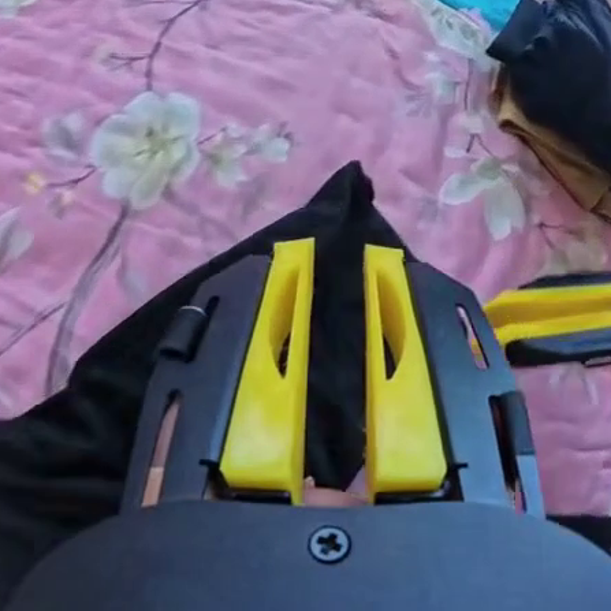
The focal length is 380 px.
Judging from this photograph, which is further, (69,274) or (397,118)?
(397,118)

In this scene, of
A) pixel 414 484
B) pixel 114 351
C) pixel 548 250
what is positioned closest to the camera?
pixel 414 484

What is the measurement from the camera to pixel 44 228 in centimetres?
23.3

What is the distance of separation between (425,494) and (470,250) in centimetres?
31.0

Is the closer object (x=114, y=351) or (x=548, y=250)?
(x=114, y=351)

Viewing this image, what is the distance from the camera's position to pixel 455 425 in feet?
0.23

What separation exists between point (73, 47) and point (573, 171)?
566 millimetres

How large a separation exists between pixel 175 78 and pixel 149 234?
14.4cm

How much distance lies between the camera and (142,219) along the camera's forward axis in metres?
0.26

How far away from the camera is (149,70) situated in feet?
0.91

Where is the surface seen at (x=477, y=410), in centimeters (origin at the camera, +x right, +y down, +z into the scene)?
(3.5, 2.3, 7.3)

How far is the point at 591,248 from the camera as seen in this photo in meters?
0.38

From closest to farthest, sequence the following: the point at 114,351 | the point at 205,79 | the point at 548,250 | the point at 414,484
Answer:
the point at 414,484
the point at 114,351
the point at 205,79
the point at 548,250

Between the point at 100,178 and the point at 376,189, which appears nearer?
the point at 100,178

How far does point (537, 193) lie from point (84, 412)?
0.47 m

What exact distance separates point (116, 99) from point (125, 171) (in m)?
0.07

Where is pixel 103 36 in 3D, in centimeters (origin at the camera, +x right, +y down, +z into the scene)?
(-19.5, -23.6, 27.1)

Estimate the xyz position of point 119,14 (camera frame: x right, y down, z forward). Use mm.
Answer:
(-190, -269, 278)

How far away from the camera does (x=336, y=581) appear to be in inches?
1.89

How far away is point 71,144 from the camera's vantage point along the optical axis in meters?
0.25

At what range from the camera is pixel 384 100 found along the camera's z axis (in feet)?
1.13

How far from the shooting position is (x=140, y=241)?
0.834 feet

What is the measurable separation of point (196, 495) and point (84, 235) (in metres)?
0.24
